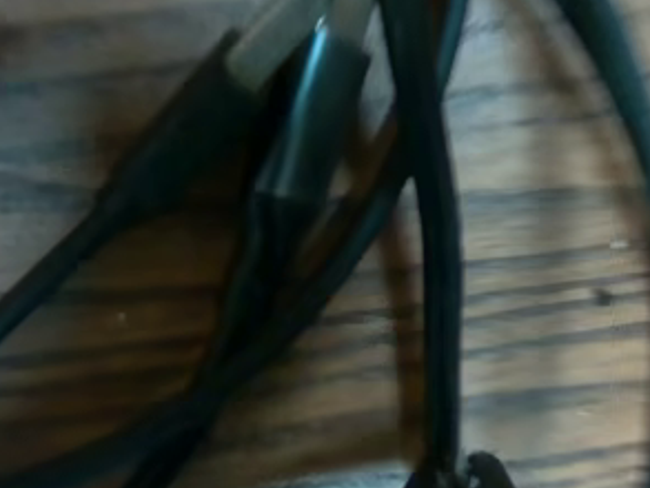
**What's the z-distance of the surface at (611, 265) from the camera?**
4.0 inches

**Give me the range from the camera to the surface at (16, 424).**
3.9 inches

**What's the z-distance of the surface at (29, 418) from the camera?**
3.9 inches

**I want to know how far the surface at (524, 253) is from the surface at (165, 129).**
2.0 inches

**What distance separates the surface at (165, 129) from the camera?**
3.6 inches

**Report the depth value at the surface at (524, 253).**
4.0 inches

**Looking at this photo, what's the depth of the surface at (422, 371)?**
4.0 inches

